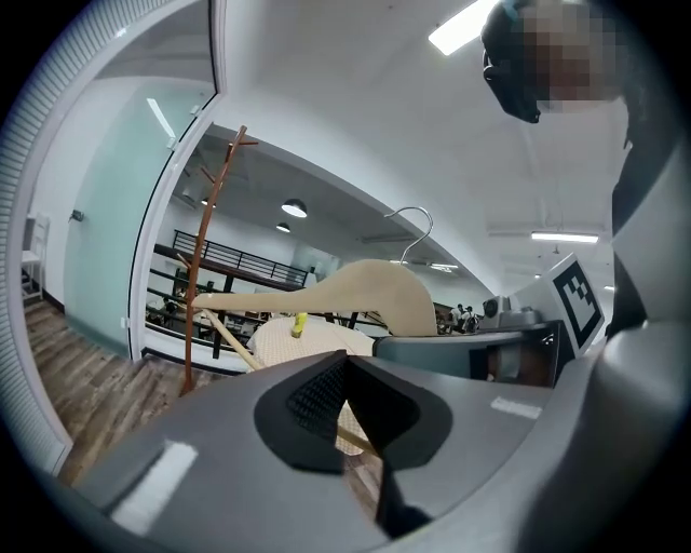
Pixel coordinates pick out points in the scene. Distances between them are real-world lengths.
Query: Give me the direct distance from the point at (456,245) to the point at (269,270).
Result: 661 cm
Query: Give me the direct distance from the point at (208,238) to the point at (243,196).
Result: 215 cm
Query: Give me the direct distance from the point at (349,157) to the point at (442,225).
Result: 190 cm
Query: Say which is more distant from the camera: the point at (349,157) or the point at (442,225).
Result: the point at (442,225)
Query: How far is the point at (456,245) from where the picture was taken?
Result: 275 cm
Query: Quick one: depth of the point at (243,196)?
Result: 537 cm
